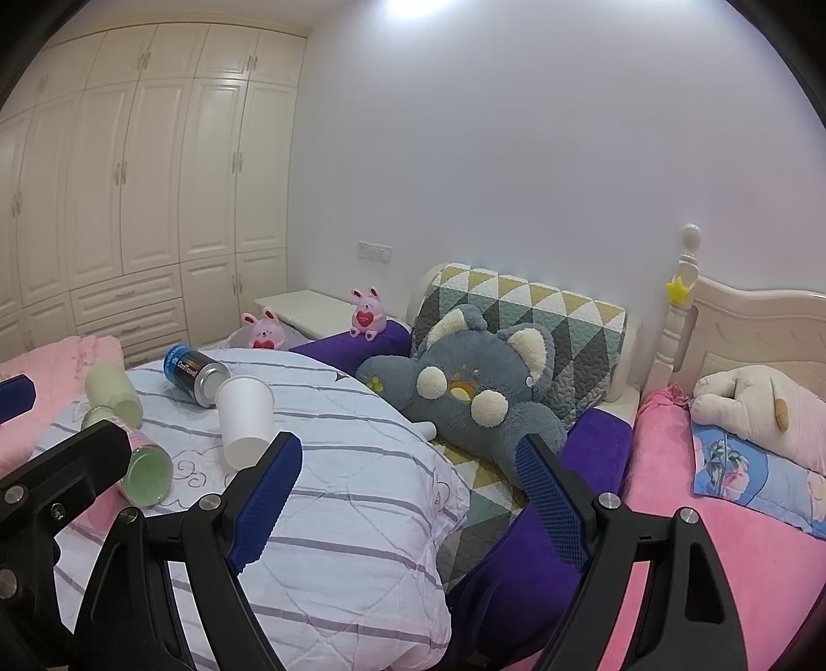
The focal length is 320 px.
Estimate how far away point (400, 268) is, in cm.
141.2
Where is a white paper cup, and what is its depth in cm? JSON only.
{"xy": [245, 401], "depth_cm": 29.6}
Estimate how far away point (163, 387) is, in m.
0.389
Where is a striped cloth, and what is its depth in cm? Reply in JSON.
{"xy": [342, 588], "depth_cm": 18.2}
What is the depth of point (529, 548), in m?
0.358
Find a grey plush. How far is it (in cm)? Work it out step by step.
Pixel: (477, 357)
Endpoints: (441, 438), (509, 328)
Span in pixels = sqrt((509 - 441)^2 + (438 - 328)^2) = 129 px
Real span ≈ 35.0 cm
Depth = focal length * real span / span in pixels = 320 * 35.0 / 129 = 86.8 cm
